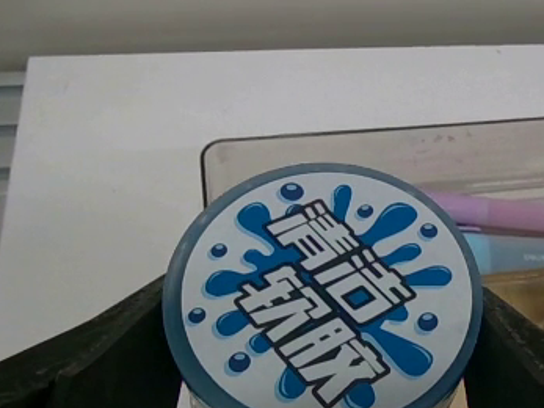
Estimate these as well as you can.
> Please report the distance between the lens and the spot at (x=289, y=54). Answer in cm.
37.9 cm.
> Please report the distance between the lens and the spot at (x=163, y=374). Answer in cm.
10.9 cm.
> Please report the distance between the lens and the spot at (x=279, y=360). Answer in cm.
10.5 cm.
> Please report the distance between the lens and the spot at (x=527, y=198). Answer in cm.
31.5 cm.
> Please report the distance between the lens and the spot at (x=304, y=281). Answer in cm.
11.5 cm.
